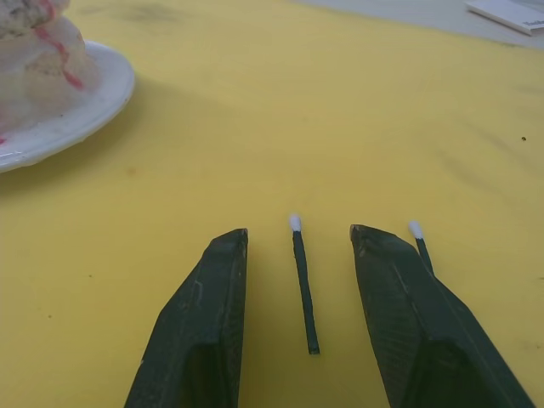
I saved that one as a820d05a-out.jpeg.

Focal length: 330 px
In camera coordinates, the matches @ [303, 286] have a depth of 9.8 cm.
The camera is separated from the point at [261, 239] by 10.8 cm.
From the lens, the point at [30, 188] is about 12.0 cm away.
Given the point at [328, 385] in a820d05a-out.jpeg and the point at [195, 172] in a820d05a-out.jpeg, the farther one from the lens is the point at [195, 172] in a820d05a-out.jpeg.
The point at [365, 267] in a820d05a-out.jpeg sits 8.8 cm from the camera.
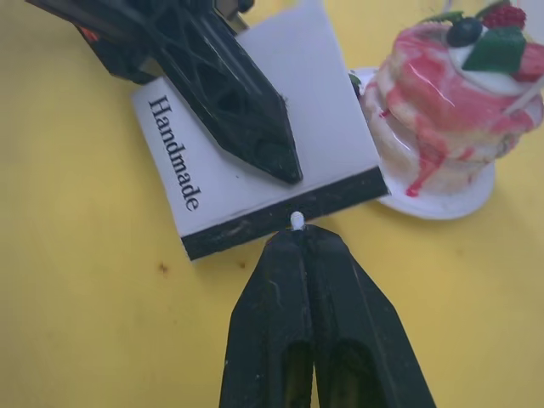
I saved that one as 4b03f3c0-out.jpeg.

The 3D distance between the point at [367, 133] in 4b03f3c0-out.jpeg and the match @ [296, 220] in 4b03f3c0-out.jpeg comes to 3.9 cm.
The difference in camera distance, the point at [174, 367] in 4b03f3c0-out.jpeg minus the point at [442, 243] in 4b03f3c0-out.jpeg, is -6.1 cm.
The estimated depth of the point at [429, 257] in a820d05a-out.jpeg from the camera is 10.7 cm.
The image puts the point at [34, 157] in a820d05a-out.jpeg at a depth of 11.7 cm.
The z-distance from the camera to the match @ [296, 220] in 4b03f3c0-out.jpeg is 10.7 cm.
